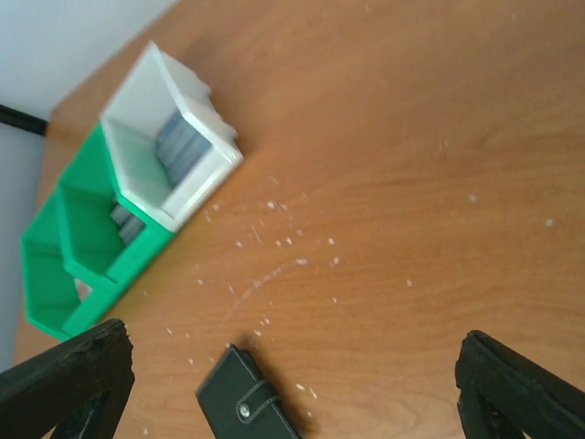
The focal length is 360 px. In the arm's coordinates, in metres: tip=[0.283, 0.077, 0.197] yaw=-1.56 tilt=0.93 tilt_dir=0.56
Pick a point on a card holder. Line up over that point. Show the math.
Card holder: pixel (240, 404)
Going straight down, the gripper lands at: (456, 325)
Gap right in the image ≈ -0.178 m
Gap up in the image ≈ -0.068 m
Image right, in the arm's axes = (cos(yaw), sin(yaw)) = (cos(-1.56), sin(-1.56)) = (0.011, -1.000)
Image up, in the arm's axes = (-sin(yaw), cos(yaw)) = (1.000, 0.011)
Move = gap right × image right + gap up × image up = -0.178 × (0.011, -1.000) + (-0.068) × (1.000, 0.011) = (-0.070, 0.177) m
Goal = tip + move = (0.283, 0.077) + (-0.070, 0.177) = (0.213, 0.254) m
Length of the move = √((-0.070)² + 0.177²) = 0.190 m
Lined up before the move (within 0.02 m)? 0.190 ≥ 0.02, so no
